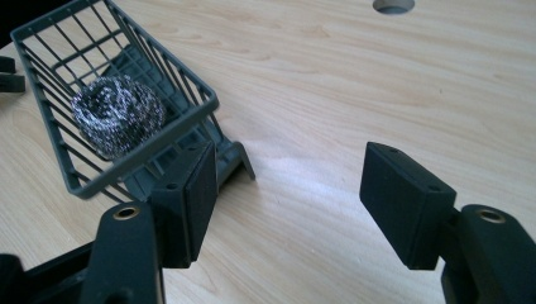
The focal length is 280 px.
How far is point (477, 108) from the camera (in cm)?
24.2
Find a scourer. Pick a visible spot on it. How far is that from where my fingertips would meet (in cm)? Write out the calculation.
Where the fingertips would meet: pixel (289, 167), depth ≈ 11.2 cm
Scourer: pixel (116, 114), depth ≈ 19.4 cm
Forward = object depth - fingertip depth = 19.4 - 11.2 = 8.2 cm
Right of the fingertips ≈ -11.6 cm
Down from the fingertips ≈ -3.3 cm
Distance = √(forward² + right² + down²) = √(8.2² + (-11.6)² + (-3.3)²) = 14.6 cm
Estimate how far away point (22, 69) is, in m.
0.42
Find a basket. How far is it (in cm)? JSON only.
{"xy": [146, 155], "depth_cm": 14.6}
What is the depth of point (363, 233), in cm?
20.0
